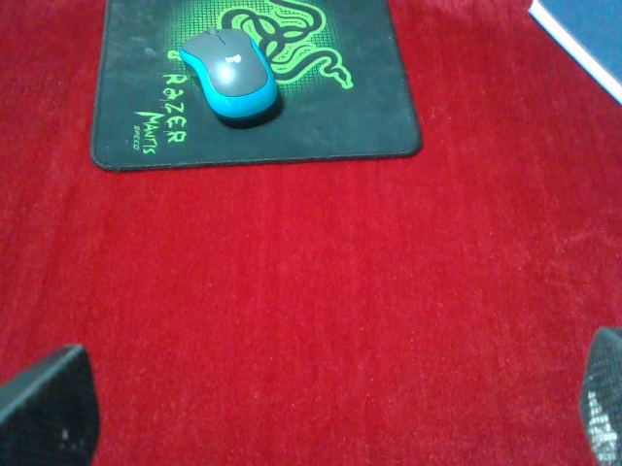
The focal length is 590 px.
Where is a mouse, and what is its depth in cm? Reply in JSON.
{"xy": [231, 68], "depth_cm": 43.1}
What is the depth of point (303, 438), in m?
0.333
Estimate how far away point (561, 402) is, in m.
0.105
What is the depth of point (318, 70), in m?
0.484
